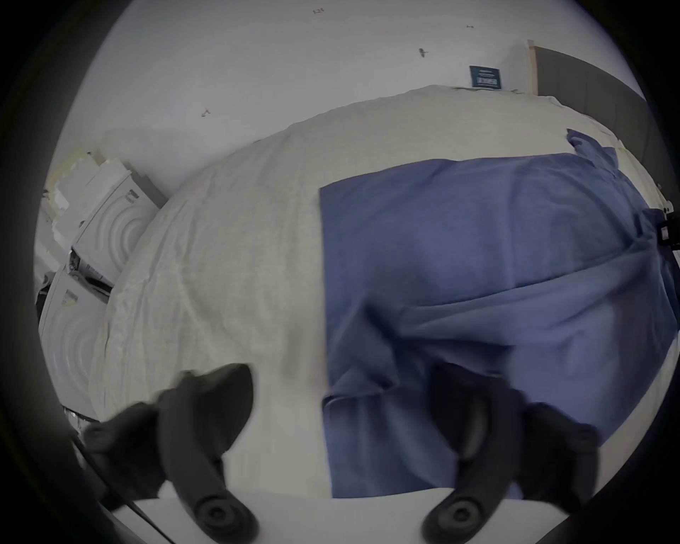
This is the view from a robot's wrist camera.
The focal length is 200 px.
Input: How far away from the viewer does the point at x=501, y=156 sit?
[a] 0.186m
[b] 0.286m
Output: [a]
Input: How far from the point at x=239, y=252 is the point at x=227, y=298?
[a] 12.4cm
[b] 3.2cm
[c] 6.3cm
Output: [c]
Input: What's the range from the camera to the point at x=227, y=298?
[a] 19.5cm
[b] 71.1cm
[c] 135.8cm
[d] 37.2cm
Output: [a]
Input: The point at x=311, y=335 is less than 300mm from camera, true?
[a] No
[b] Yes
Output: [b]
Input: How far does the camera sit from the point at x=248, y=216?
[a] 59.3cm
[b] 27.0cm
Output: [b]
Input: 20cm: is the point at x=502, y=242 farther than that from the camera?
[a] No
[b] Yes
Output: [a]
